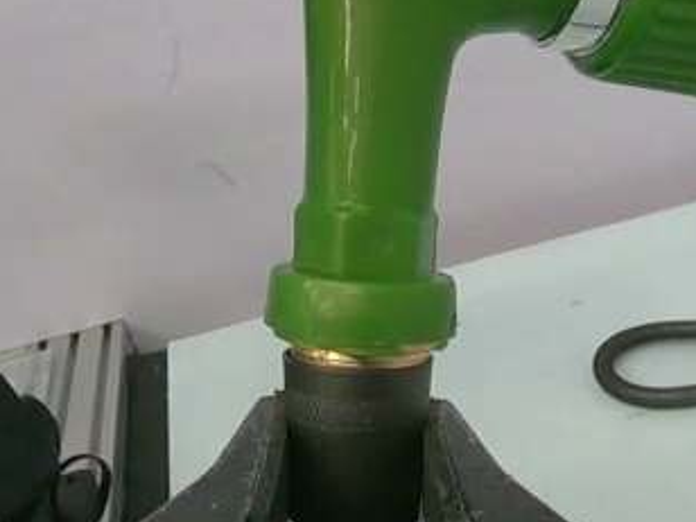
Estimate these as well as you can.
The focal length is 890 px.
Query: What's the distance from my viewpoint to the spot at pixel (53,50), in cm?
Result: 69.3 centimetres
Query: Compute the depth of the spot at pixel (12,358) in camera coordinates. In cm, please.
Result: 78.2 centimetres
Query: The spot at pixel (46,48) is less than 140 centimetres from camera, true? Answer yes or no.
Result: Yes
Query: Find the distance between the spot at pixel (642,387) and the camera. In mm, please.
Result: 571 millimetres
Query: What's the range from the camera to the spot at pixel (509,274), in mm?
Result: 745 millimetres
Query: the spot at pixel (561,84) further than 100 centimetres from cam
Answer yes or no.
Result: No
